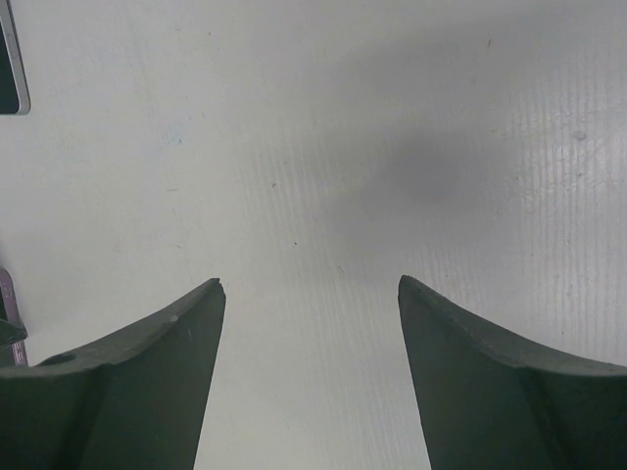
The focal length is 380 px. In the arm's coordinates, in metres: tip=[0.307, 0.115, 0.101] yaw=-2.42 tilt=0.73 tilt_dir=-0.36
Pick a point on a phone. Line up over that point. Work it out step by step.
Phone: at (16, 100)
Spot straight below the gripper: (370, 235)
Gap right in the image ≈ -0.293 m
Gap up in the image ≈ 0.088 m
Image right, in the arm's axes = (cos(yaw), sin(yaw)) = (cos(-2.42), sin(-2.42)) = (-0.751, -0.661)
Image up, in the arm's axes = (-sin(yaw), cos(yaw)) = (0.661, -0.751)
Move = gap right · image right + gap up · image up = -0.293 · (-0.751, -0.661) + 0.088 · (0.661, -0.751) = (0.278, 0.128) m
Target = tip + move = (0.307, 0.115) + (0.278, 0.128) = (0.585, 0.243) m
Length of the move = √(0.278² + 0.128²) = 0.306 m
Lined up already (within 0.02 m)? 0.306 ≥ 0.02, so no
